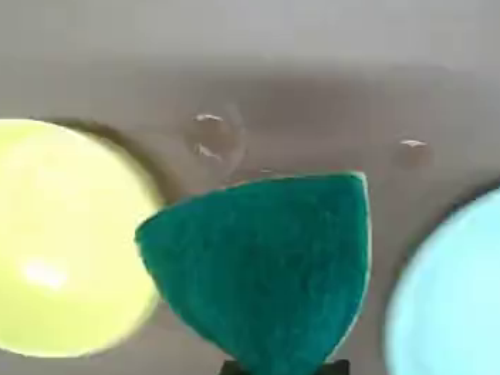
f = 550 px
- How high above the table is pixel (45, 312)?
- About 0.021 m
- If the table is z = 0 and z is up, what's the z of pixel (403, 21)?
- About 0.000 m
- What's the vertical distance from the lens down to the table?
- About 0.285 m
